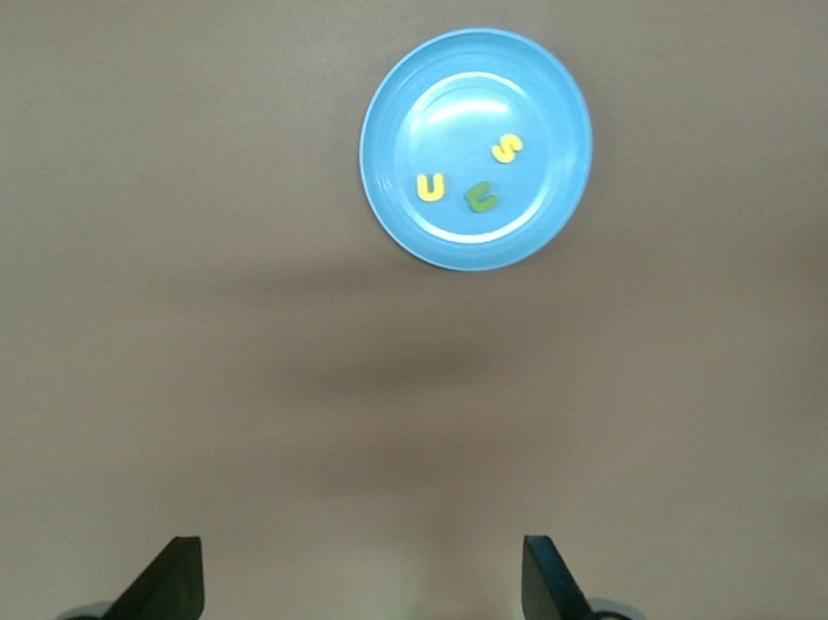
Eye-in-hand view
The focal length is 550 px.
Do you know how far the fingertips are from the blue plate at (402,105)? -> 400 mm
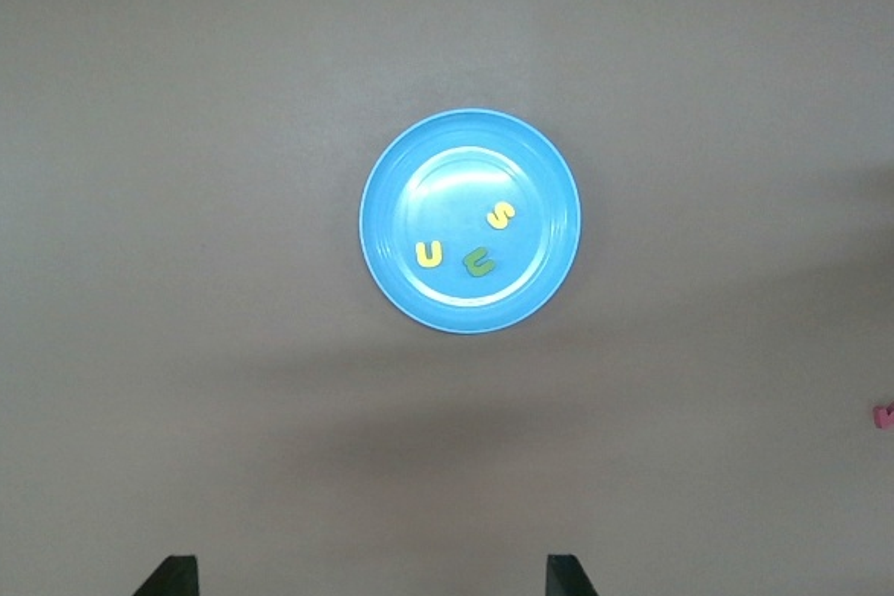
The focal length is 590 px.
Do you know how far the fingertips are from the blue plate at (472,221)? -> 424 mm
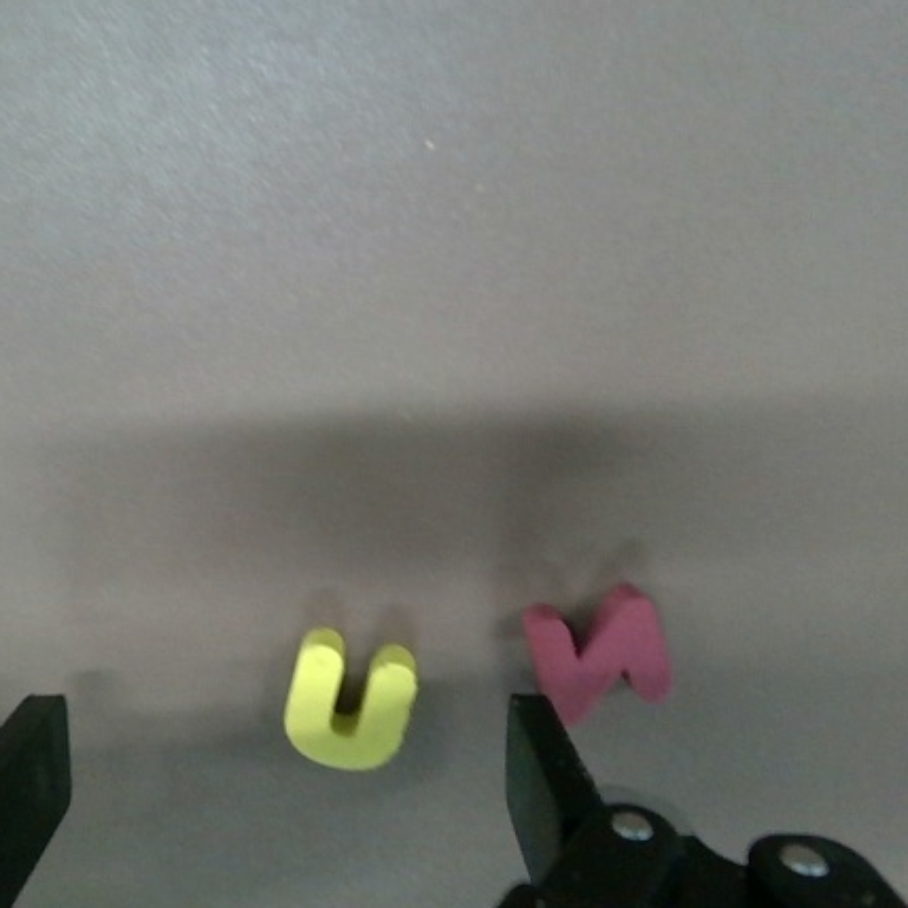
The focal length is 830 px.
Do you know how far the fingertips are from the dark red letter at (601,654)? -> 63 mm
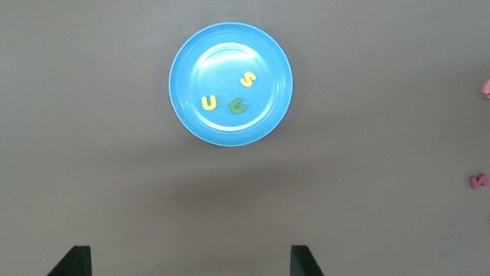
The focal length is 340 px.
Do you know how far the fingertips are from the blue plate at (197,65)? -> 420 mm
